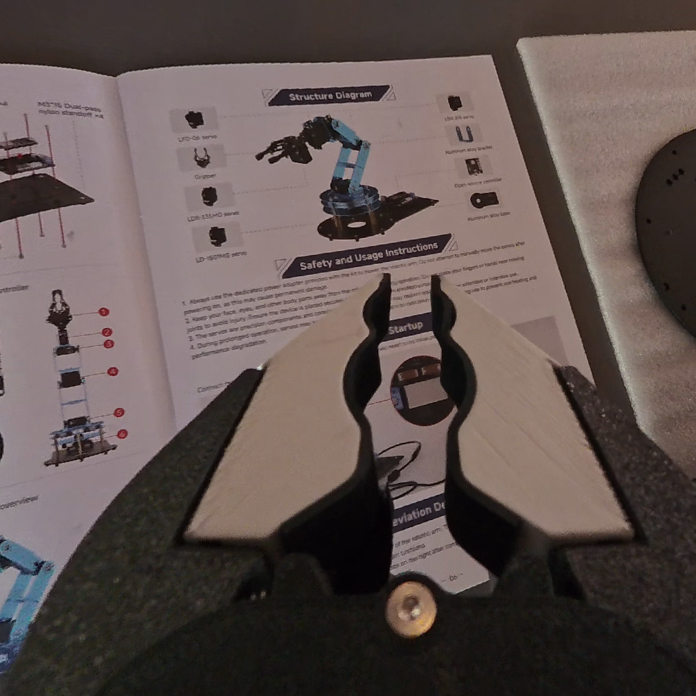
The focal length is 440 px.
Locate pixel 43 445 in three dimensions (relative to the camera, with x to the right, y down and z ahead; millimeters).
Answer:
(-117, 38, 203)

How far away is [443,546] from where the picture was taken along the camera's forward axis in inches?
8.33

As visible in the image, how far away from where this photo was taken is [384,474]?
0.706 feet

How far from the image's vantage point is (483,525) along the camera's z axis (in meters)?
0.070

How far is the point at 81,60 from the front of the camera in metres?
0.239

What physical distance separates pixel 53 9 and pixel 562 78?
11.10 inches

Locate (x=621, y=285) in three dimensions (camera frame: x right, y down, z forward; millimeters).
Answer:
(161, -36, 233)

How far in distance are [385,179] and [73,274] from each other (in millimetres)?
154

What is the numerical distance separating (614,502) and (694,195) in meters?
0.280

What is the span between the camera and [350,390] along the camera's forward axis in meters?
0.091

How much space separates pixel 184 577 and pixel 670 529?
0.221 ft

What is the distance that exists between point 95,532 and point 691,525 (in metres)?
0.087

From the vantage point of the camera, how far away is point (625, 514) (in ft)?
0.201

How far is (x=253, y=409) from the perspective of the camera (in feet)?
0.291

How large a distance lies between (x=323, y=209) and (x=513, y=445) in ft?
0.614

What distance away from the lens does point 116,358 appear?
214 millimetres

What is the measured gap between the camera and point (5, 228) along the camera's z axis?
0.215 m

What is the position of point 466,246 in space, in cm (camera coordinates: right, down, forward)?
(6.9, -5.7, 23.5)
